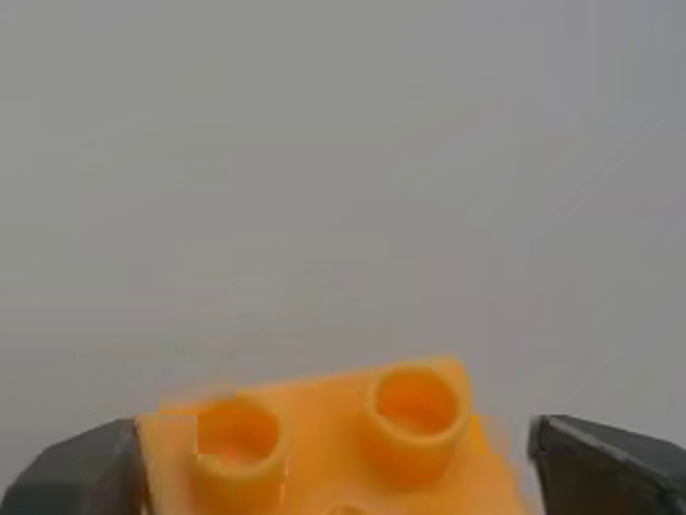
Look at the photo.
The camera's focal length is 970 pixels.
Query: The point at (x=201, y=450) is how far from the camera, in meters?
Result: 0.085 meters
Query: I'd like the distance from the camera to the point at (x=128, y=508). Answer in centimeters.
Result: 8.6 centimeters
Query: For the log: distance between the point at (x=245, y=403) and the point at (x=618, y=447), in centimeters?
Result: 3.4 centimeters
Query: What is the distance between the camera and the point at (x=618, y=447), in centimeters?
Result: 8.9 centimeters
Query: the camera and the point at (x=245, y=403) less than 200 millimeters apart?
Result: yes
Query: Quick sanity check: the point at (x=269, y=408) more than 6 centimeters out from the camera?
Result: yes
